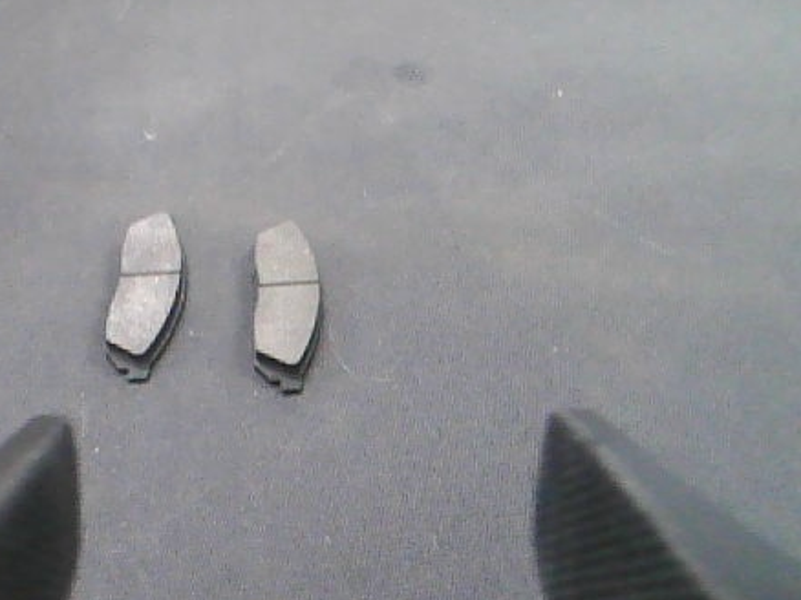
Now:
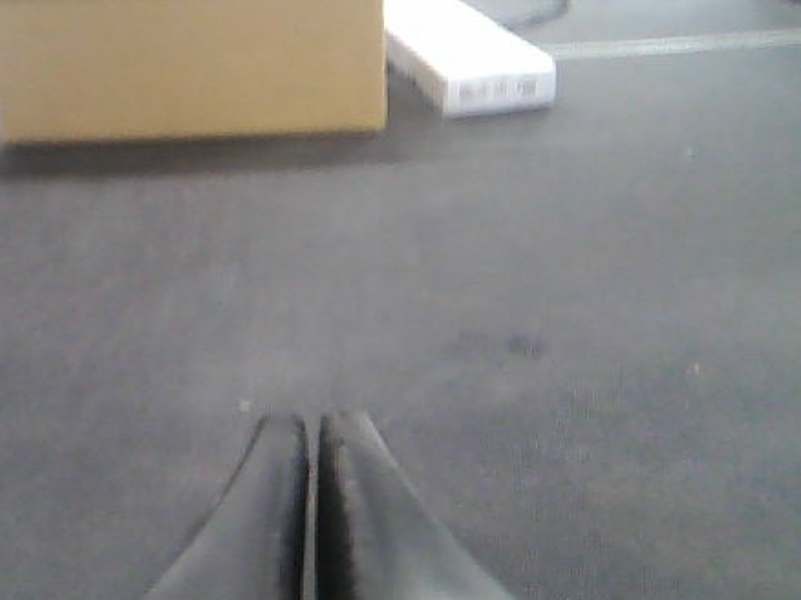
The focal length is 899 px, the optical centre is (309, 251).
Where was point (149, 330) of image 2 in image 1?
[48, 57]
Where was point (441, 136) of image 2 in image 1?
out of view
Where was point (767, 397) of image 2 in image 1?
[615, 119]
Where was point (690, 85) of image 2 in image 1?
out of view
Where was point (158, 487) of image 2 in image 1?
[75, 215]
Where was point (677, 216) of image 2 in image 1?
out of view
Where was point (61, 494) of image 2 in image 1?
out of view
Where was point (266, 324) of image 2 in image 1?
[165, 51]
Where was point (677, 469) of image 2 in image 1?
[530, 186]
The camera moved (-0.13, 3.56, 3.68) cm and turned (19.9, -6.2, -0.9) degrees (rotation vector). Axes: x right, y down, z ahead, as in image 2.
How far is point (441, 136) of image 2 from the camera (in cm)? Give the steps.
In image 1: out of view, so can't triangulate
Depth ≈ 101.3 cm
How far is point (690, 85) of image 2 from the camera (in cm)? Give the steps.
In image 1: out of view, so can't triangulate
Depth ≈ 114.1 cm
